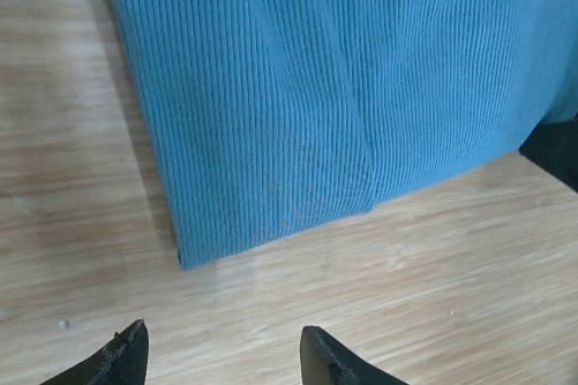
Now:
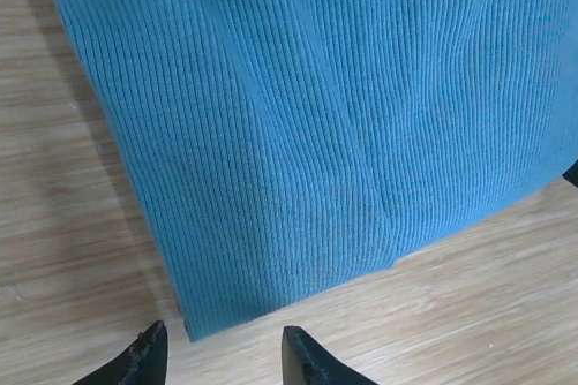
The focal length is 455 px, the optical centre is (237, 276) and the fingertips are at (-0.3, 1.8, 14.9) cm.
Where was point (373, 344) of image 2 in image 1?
[347, 297]
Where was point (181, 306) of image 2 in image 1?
[178, 233]
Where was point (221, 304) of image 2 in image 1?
[216, 232]
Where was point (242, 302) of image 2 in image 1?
[236, 231]
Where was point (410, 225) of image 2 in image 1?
[388, 170]
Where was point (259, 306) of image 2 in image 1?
[250, 235]
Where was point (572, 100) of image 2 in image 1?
[530, 75]
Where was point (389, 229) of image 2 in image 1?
[370, 171]
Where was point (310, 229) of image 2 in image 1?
[303, 161]
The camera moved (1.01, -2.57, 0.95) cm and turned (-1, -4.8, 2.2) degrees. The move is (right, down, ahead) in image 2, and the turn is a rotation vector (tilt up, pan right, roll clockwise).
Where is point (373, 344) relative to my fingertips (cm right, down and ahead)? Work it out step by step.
In image 1: (347, 297)
Lens distortion: small
Corrected for the turn = (347, 297) rotated by (1, 4.8, -2.2) degrees = (389, 284)
Parallax in y = 284 - 344 = -60 px
Pixels from centre = 284 - 276 = 8 px
Depth = (focal length * move down - pixels from centre * move ahead) / parallax = (455 * (-2.57) - 8 * 0.95) / (-60) = (-1169.35 - 7.6) / (-60) = -1176.95 / (-60) = 19.6 cm
Right of the camera = (x - centre x) * depth / focal length = (373 - 237) * 19.6 / 455 = 5.9 cm
Down from the camera = (y - centre y) * depth / focal length = (344 - 276) * 19.6 / 455 = 2.9 cm
Offset = (right, down, depth) - fingertips = (5.9, 2.9, 19.6) - (-0.3, 1.8, 14.9) = (6.2, 1.1, 4.7) cm
Would the fingertips close on that exact spot? no
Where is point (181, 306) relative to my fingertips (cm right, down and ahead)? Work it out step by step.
In image 1: (178, 233)
Lens distortion: small
Corrected for the turn = (178, 233) rotated by (1, 4.8, -2.2) degrees = (215, 227)
Parallax in y = 227 - 306 = -79 px
Pixels from centre = 227 - 276 = -49 px
Depth = (focal length * move down - pixels from centre * move ahead) / parallax = (455 * (-2.57) - (-49) * 0.95) / (-79) = (-1169.35 - (-46.55)) / (-79) = -1122.8 / (-79) = 14.2 cm
Right of the camera = (x - centre x) * depth / focal length = (181 - 237) * 14.2 / 455 = -1.7 cm
Down from the camera = (y - centre y) * depth / focal length = (306 - 276) * 14.2 / 455 = 0.9 cm
Offset = (right, down, depth) - fingertips = (-1.7, 0.9, 14.2) - (-0.3, 1.8, 14.9) = (-1.4, -0.9, -0.7) cm
Would the fingertips close on that exact spot? maybe
